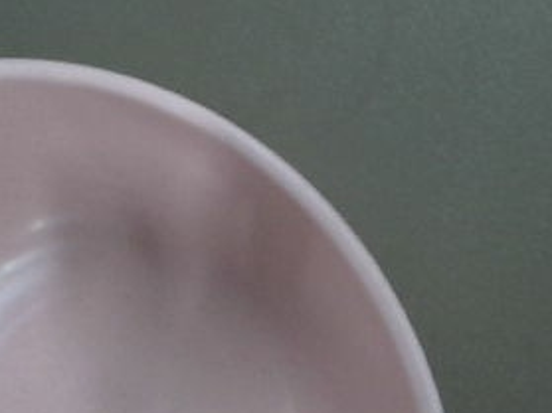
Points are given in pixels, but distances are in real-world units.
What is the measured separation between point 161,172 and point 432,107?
0.06 meters

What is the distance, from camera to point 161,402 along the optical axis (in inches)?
7.41

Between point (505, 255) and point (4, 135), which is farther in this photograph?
point (505, 255)

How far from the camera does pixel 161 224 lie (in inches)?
7.07

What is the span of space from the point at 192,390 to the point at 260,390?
1.4 centimetres

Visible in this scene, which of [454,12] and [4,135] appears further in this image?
[454,12]

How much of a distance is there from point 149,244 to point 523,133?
7.8 cm

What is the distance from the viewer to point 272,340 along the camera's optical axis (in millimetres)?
182

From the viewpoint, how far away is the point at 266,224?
165 mm

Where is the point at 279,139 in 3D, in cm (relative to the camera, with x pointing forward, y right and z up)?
(18.9, 0.1, 1.4)

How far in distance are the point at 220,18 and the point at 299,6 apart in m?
0.02

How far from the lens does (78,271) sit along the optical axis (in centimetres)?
18.7

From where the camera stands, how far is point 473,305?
184 millimetres

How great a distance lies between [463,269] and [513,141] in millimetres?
28

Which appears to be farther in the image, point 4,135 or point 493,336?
point 493,336

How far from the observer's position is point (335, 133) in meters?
0.19

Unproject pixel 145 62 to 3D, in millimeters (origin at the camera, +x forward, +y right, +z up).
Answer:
(192, -28, 31)

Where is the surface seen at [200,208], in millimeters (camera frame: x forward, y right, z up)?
(172, -14, 0)

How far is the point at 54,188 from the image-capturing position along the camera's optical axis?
0.17 metres

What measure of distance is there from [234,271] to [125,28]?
57mm

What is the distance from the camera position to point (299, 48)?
188 mm
